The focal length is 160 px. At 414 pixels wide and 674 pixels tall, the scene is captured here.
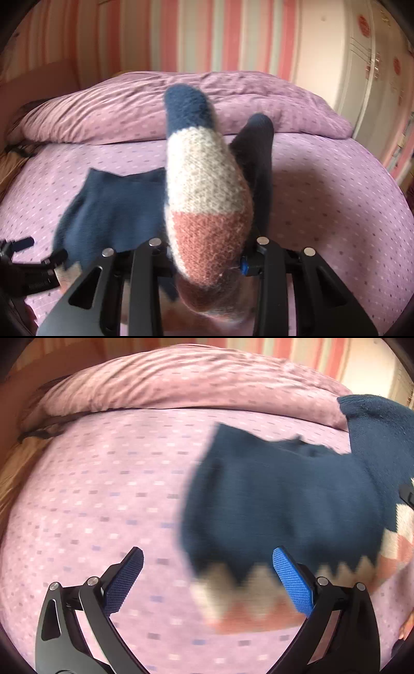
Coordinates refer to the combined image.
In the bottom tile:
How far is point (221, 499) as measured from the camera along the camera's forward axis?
187mm

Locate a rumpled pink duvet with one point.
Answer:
[181,382]

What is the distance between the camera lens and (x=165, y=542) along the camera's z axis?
0.20 metres

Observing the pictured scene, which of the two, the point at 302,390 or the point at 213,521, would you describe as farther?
the point at 302,390

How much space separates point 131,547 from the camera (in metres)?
0.19

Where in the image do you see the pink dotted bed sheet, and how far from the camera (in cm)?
(91, 506), 22.7 cm

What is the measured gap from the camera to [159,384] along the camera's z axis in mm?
339

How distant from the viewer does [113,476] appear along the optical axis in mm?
262

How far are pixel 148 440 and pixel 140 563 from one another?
290 millimetres

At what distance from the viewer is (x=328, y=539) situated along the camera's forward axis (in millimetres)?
162

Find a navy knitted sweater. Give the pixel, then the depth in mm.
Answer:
[284, 506], 183 mm

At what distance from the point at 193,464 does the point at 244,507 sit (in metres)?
0.14

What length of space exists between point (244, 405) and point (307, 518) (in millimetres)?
353

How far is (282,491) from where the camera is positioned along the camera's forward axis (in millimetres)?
190

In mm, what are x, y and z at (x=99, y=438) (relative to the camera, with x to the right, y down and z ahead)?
(-285, -174, 330)

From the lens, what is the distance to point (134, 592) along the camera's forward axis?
160 millimetres

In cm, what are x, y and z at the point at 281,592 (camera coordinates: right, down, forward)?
(8.6, 10.2, 14.9)

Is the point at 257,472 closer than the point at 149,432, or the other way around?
the point at 257,472

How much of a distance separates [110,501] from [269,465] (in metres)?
0.25

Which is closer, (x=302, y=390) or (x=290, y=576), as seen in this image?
(x=290, y=576)
